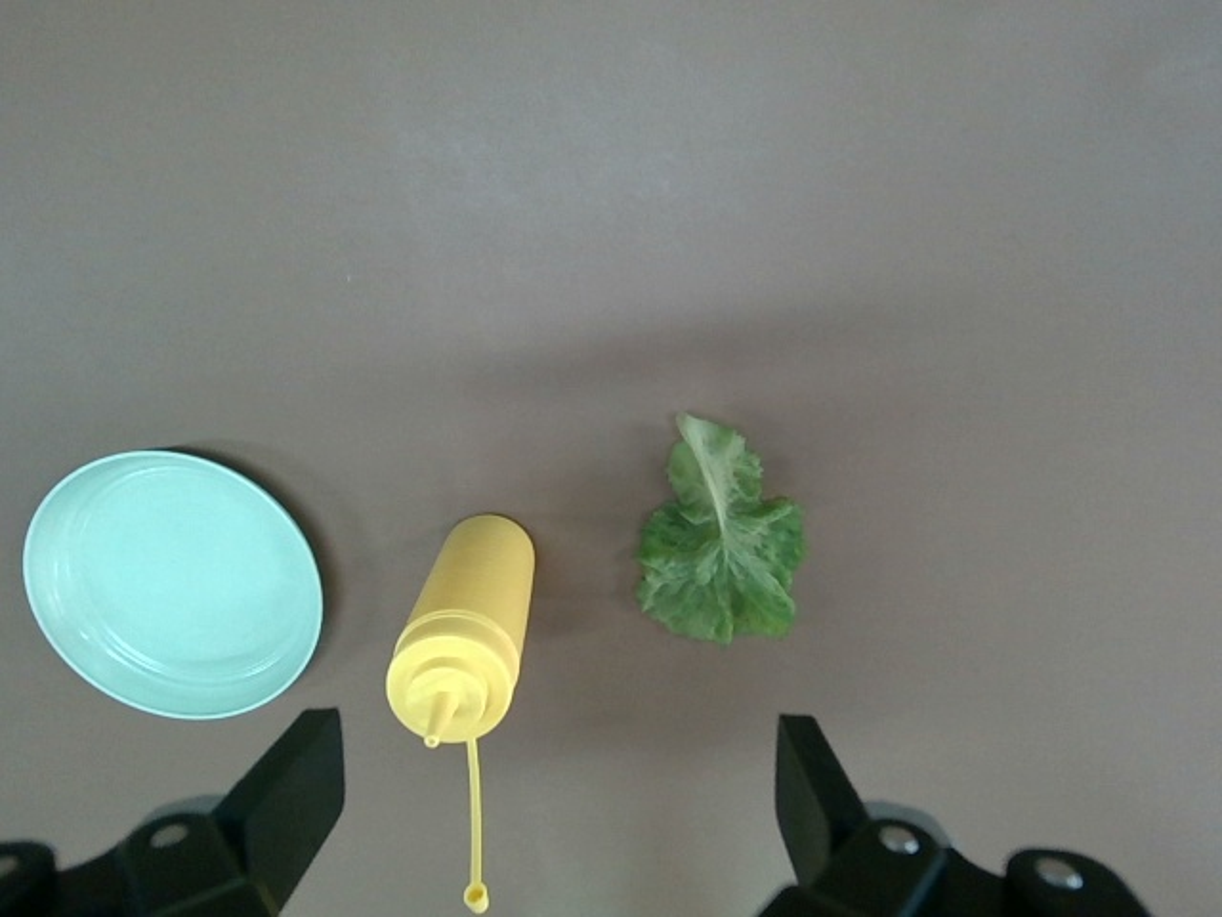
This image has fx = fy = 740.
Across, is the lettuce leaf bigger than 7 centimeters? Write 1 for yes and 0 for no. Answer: 1
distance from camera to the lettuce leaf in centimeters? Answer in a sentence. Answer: Along the camera's viewing axis, the lettuce leaf is 49.6 centimeters out.
